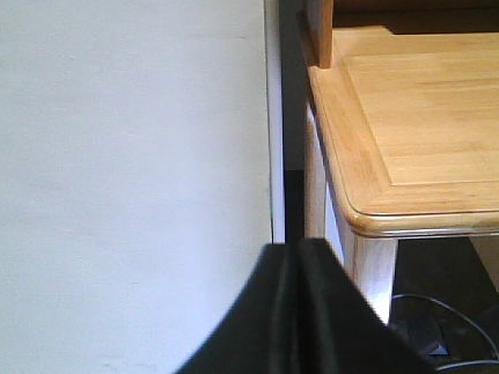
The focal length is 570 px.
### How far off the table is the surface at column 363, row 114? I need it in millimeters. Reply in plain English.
It's 0 millimeters up.

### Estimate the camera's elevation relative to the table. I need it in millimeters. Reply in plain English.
The camera is at 285 millimeters.

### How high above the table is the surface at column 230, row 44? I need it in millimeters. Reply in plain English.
Its height is 36 millimeters.

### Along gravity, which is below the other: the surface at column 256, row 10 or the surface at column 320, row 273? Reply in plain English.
The surface at column 256, row 10 is lower.

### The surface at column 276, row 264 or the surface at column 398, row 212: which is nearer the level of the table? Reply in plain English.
The surface at column 398, row 212 is lower.

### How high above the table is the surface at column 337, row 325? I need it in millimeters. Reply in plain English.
Its height is 220 millimeters.

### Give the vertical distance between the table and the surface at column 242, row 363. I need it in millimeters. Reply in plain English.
Its height is 222 millimeters.

